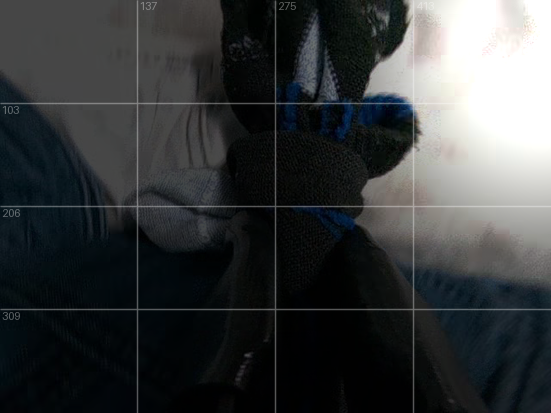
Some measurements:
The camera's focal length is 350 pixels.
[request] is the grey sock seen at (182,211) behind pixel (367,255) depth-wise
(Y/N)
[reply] Y
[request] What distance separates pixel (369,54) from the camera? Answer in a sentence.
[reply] Pixel (369,54) sits 4 in from the camera.
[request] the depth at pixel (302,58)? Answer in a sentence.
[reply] In this image, the depth of pixel (302,58) is roughly 4 in.
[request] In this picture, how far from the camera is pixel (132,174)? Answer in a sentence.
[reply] Pixel (132,174) is at a depth of 6 in.
